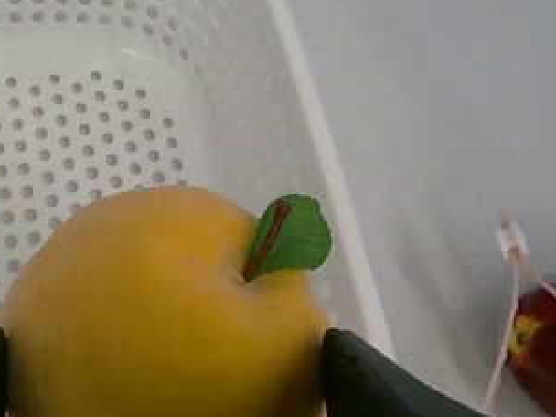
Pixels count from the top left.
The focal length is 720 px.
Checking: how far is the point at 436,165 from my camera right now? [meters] 0.407 meters or so.
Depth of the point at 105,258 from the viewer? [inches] It's about 5.2 inches away.
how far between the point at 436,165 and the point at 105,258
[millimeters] Estimated: 301 millimeters.
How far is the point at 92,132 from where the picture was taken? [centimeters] It's about 34.5 centimeters away.
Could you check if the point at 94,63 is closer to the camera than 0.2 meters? No.
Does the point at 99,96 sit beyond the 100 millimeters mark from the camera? Yes.
